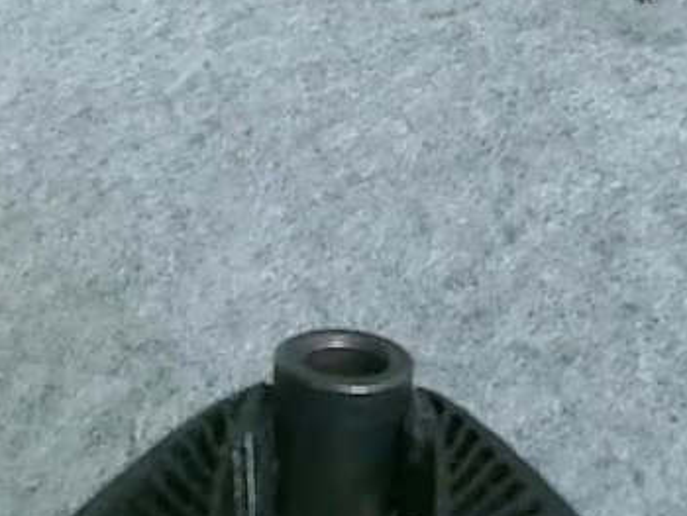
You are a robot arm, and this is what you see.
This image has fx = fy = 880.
Give the depth of the dark sleeve at (336, 489) relative to the camera.
Options: 0.07 meters | 0.13 meters | 0.22 meters | 0.37 meters
Answer:
0.13 meters
Give me the depth of the spot at (362, 228).
Options: 0.12 meters | 0.53 meters | 0.25 meters | 1.14 meters
Answer:
0.25 meters
Could you figure out which of the spot at (183, 201) and the spot at (368, 391) is farther away?
Options: the spot at (183, 201) | the spot at (368, 391)
Answer:
the spot at (183, 201)
What's the camera depth reading for the spot at (599, 375)?
Options: 0.42 meters | 0.20 meters
Answer:
0.20 meters
how far away is the spot at (523, 515) from the camera in this shot
Options: 0.99 meters | 0.10 meters | 0.22 meters | 0.46 meters
Answer:
0.10 meters
